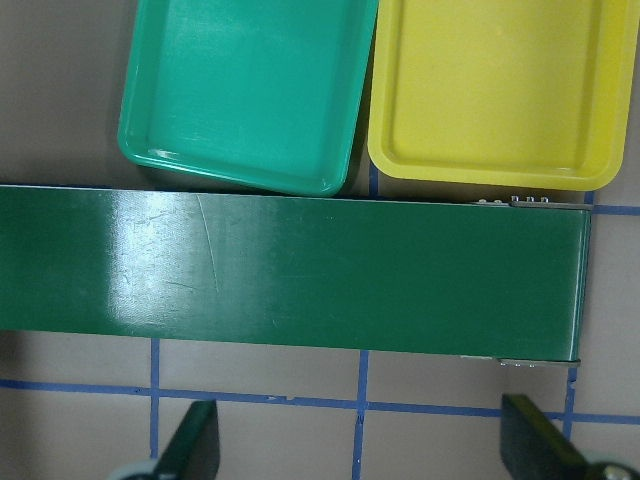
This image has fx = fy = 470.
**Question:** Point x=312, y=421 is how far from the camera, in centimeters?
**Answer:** 54.9 cm

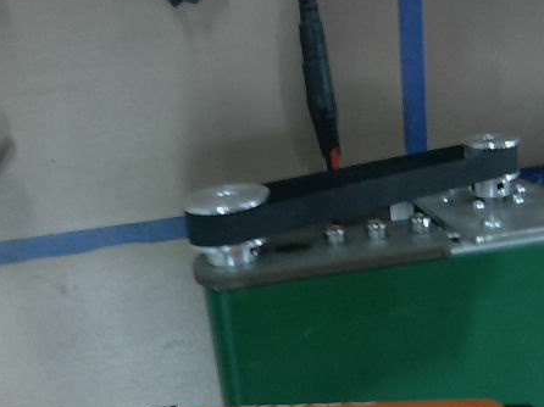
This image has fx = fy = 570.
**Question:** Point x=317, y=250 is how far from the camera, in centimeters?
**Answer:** 18.1 cm

